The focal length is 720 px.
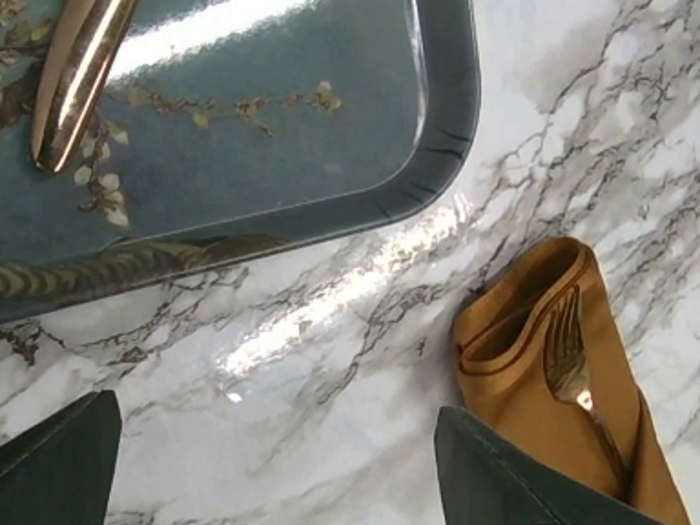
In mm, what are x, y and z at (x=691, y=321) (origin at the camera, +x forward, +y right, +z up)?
(364, 170, -30)

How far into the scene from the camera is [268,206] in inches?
9.43

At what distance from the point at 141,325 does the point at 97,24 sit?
8.9 cm

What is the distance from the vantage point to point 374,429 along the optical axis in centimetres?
27.2

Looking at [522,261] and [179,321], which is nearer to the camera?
[179,321]

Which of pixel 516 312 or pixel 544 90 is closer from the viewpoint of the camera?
pixel 516 312

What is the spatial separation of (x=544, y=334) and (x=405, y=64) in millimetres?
112

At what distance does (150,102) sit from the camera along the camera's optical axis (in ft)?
0.71

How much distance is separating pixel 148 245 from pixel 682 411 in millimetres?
285

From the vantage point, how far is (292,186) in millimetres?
243

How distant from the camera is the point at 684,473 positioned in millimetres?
371

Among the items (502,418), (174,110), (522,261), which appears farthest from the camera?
(522,261)

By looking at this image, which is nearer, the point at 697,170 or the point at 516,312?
the point at 516,312

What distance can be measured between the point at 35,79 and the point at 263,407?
127 millimetres

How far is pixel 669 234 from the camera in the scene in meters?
0.35

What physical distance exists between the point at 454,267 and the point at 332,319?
0.189 ft

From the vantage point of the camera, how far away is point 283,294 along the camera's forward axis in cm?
24.9

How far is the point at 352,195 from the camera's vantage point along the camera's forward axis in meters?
0.26

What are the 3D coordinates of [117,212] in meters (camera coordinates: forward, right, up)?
(0.215, -0.071, 0.015)

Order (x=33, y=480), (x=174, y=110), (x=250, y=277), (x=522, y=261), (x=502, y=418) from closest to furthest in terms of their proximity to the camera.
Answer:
(x=33, y=480), (x=174, y=110), (x=250, y=277), (x=502, y=418), (x=522, y=261)

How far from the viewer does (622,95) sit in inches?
12.86

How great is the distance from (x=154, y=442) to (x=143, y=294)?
1.94 inches

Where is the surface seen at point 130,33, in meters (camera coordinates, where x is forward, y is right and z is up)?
(0.213, -0.065, 0.067)
